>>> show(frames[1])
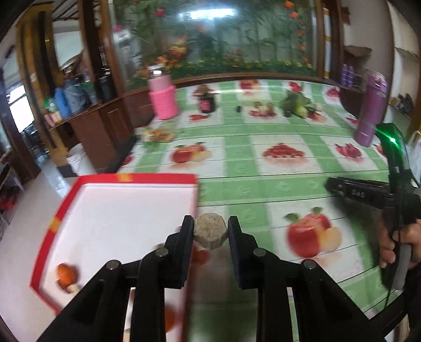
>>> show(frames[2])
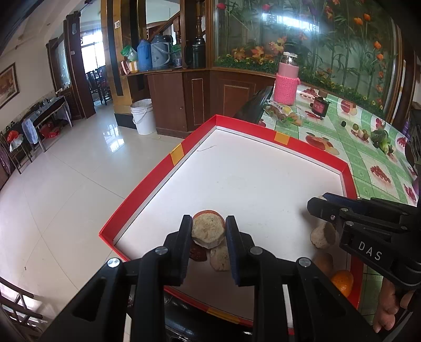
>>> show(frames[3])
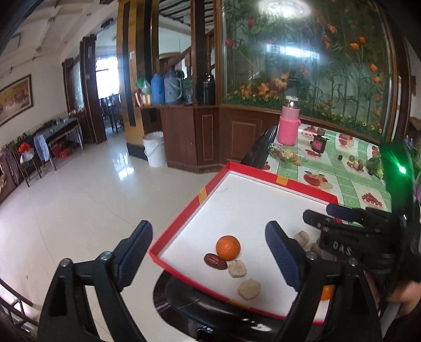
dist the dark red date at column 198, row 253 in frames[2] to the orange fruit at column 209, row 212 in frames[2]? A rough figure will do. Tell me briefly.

I'd say 38 millimeters.

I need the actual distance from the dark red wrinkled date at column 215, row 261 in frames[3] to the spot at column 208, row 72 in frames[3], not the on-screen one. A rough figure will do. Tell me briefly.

I get 1724 millimeters.

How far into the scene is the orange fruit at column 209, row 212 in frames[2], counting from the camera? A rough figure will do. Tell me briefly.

Close to 135 millimeters.

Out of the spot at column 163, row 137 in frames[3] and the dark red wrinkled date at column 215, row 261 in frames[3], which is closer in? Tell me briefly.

The dark red wrinkled date at column 215, row 261 in frames[3] is in front.

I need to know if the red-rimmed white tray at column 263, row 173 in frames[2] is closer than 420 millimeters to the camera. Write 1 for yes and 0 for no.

1

